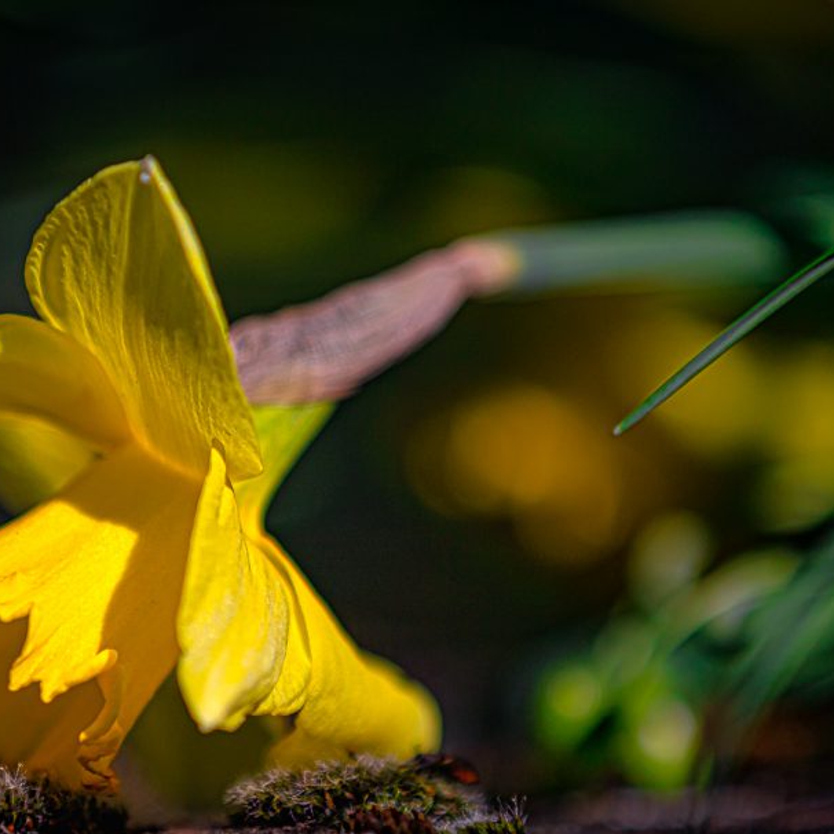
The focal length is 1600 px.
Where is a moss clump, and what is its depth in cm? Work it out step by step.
Position in the image: (380, 803)
Edge pixels: (229, 792), (523, 812)
Size in pixels = √((523 - 229)² + (812 - 792)²) = 295 px
Real size ≈ 3.1 cm
Depth = focal length × real size / size in pixels = 1600 × 3.1 / 295 = 16.8 cm
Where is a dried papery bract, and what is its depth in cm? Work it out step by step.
Position in the image: (361, 325)
Edge pixels: (242, 380), (512, 258)
Size in pixels = √((512 - 242)² + (380 - 258)²) = 296 px
Real size ≈ 3.5 cm
Depth = focal length × real size / size in pixels = 1600 × 3.5 / 296 = 18.9 cm
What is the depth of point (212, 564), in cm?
14.5
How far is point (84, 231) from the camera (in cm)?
15.7
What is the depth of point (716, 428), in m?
0.261
